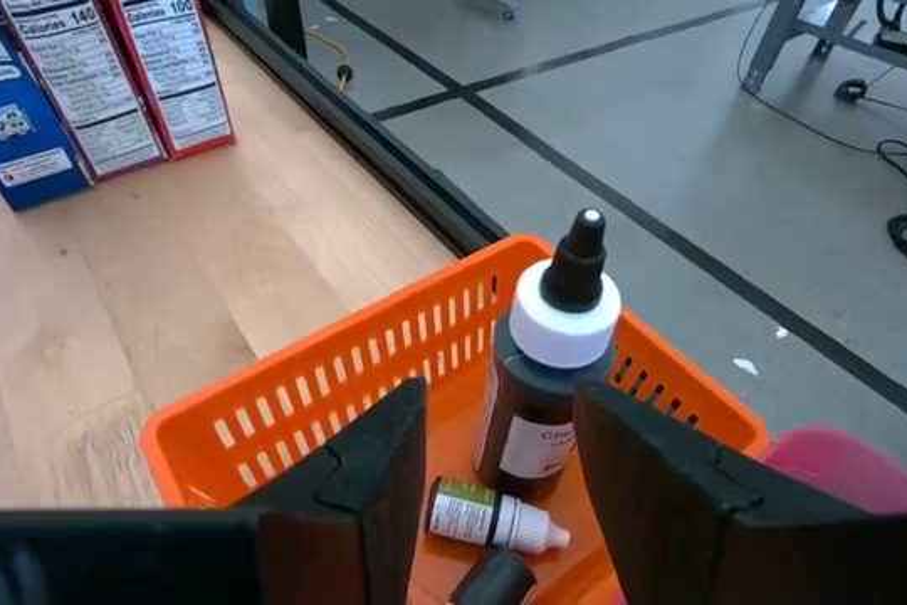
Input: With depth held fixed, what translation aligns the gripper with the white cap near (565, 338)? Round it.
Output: right by 0.02 metres and up by 0.00 metres
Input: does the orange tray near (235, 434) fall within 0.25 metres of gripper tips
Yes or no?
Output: yes
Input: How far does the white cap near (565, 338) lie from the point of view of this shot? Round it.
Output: 0.13 metres
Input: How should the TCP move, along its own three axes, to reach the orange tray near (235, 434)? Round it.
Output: left by 0.08 metres, down by 0.04 metres and forward by 0.05 metres
